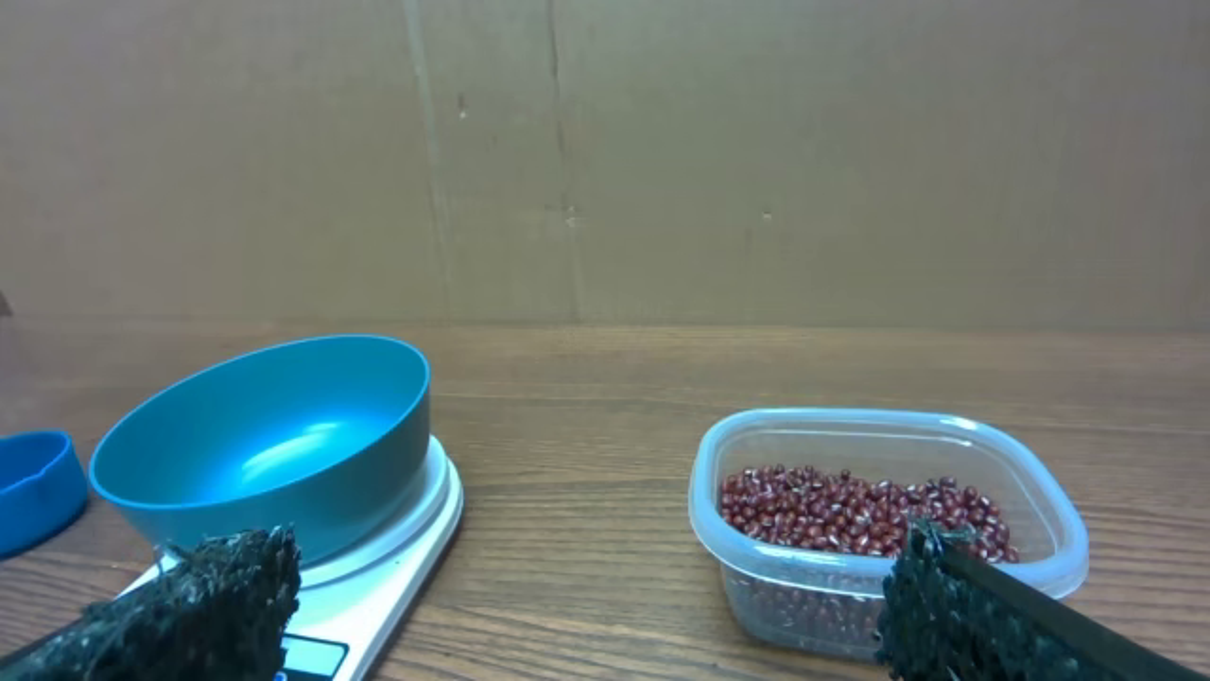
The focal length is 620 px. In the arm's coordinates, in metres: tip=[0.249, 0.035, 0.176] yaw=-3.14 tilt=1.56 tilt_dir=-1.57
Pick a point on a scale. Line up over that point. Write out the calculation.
Scale: at (360, 593)
Where the gripper would land: below the picture
Offset right in the picture ≈ -0.136 m
Offset up in the picture ≈ 0.154 m
Picture right, in the arm's axes = (cos(yaw), sin(yaw)) = (cos(-3.14), sin(-3.14)) = (-1.000, -0.002)
Picture up, in the arm's axes = (-sin(yaw), cos(yaw)) = (0.002, -1.000)
Move = offset right · picture right + offset up · picture up = -0.136 · (-1.000, -0.002) + 0.154 · (0.002, -1.000) = (0.136, -0.154) m
New position = tip + move = (0.249, 0.035) + (0.136, -0.154) = (0.385, -0.119) m
Distance to move = √(0.136² + (-0.154)²) = 0.205 m
Already lined up (within 0.02 m)? 0.205 ≥ 0.02, so no
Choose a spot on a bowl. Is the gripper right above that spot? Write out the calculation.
Bowl: at (278, 441)
Where the gripper would land: below the picture
Offset right in the picture ≈ -0.222 m
Offset up in the picture ≈ 0.255 m
Picture right, in the arm's axes = (cos(yaw), sin(yaw)) = (cos(-3.14), sin(-3.14)) = (-1.000, -0.002)
Picture up, in the arm's axes = (-sin(yaw), cos(yaw)) = (0.002, -1.000)
Move = offset right · picture right + offset up · picture up = -0.222 · (-1.000, -0.002) + 0.255 · (0.002, -1.000) = (0.223, -0.255) m
New position = tip + move = (0.249, 0.035) + (0.223, -0.255) = (0.472, -0.220) m
Distance to move = √(0.223² + (-0.255)²) = 0.339 m
Lined up (within 0.02 m)? 0.339 ≥ 0.02, so no
